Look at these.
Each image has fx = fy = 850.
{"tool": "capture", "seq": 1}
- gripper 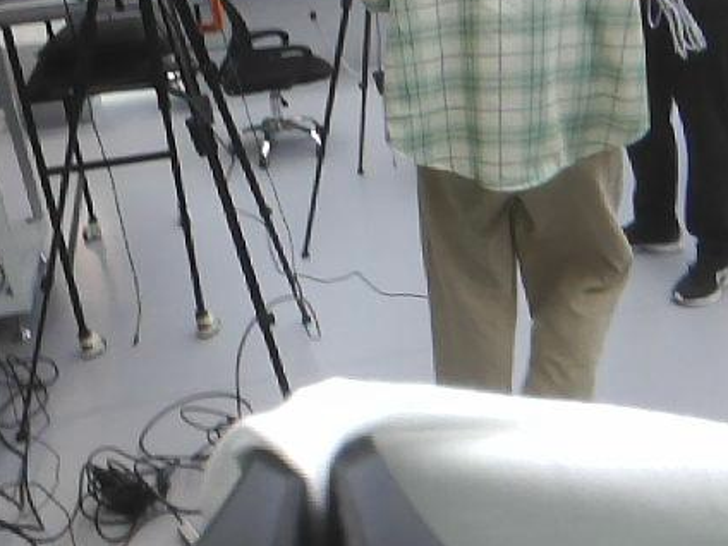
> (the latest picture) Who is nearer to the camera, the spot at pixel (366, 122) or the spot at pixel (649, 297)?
the spot at pixel (649, 297)
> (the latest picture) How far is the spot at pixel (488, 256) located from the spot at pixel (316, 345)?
3.7 ft
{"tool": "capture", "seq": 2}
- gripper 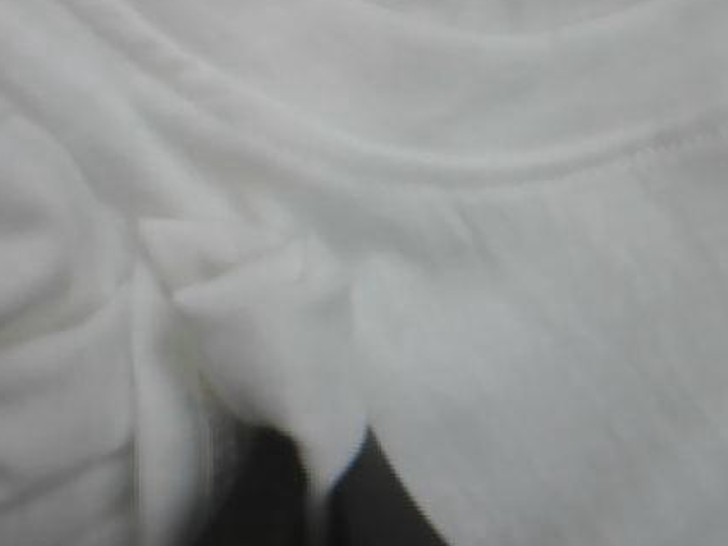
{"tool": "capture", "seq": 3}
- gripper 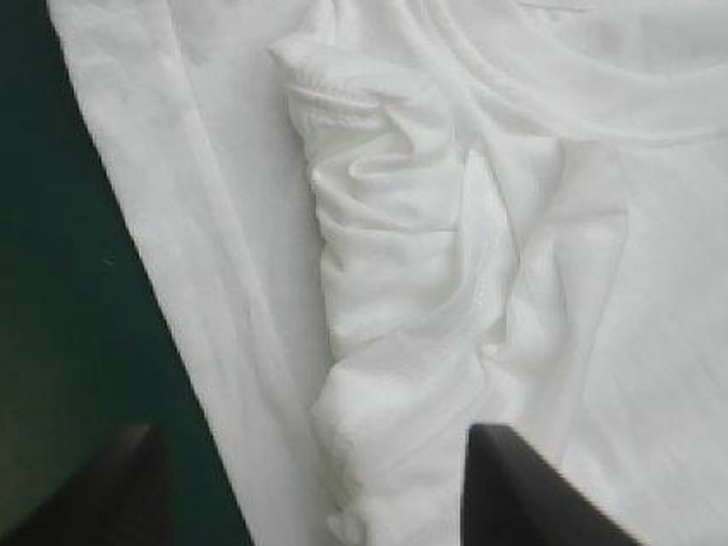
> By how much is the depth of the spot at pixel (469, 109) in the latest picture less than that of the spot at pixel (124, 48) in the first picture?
6.5 ft
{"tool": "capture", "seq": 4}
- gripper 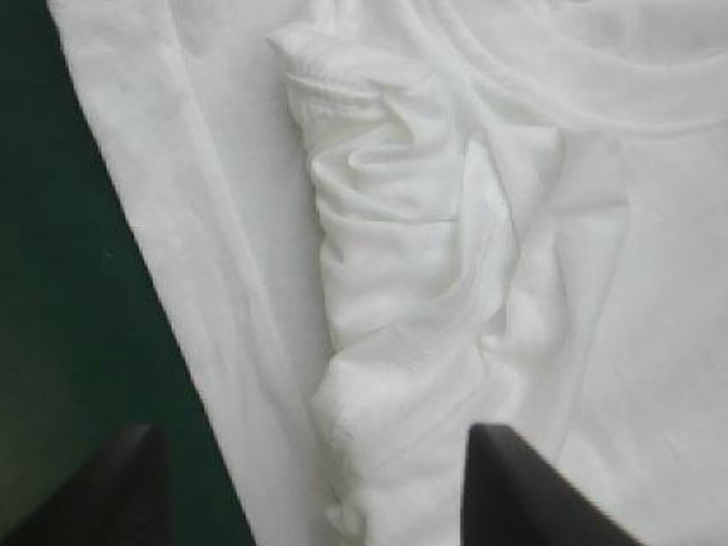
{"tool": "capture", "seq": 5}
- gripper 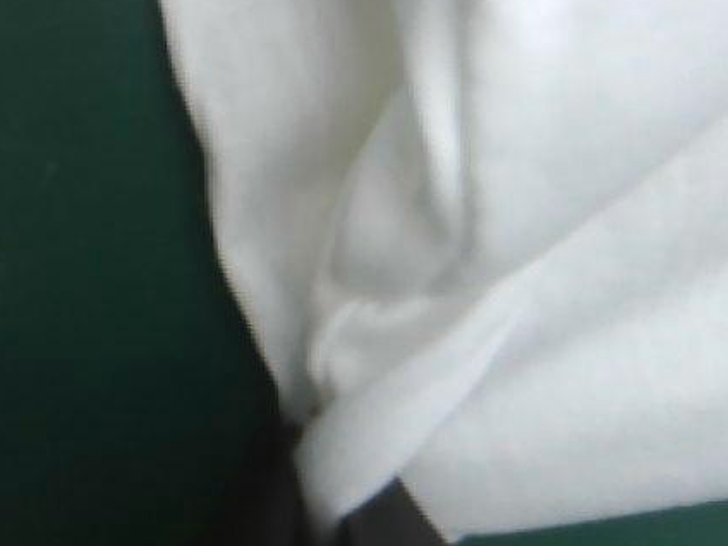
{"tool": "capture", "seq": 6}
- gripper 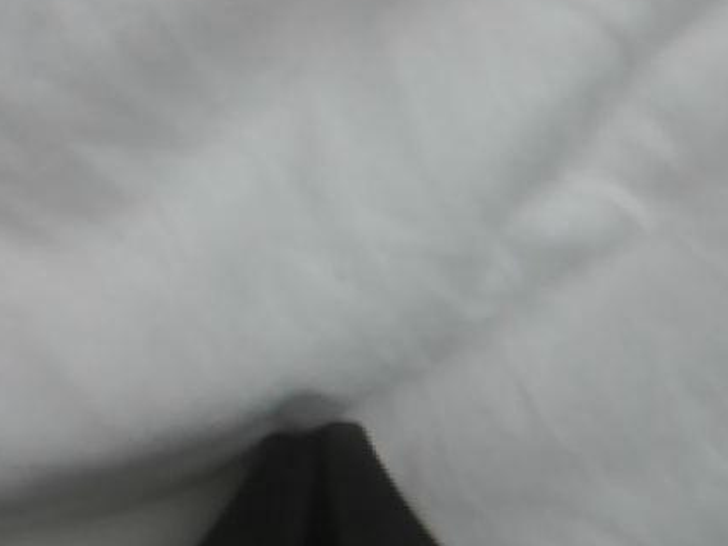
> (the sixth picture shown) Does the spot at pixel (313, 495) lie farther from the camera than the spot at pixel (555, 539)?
no
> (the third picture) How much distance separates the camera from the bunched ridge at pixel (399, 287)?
0.9 ft
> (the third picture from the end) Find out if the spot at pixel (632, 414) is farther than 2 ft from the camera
no
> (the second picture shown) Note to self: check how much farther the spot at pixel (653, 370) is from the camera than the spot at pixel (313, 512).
0.1 ft
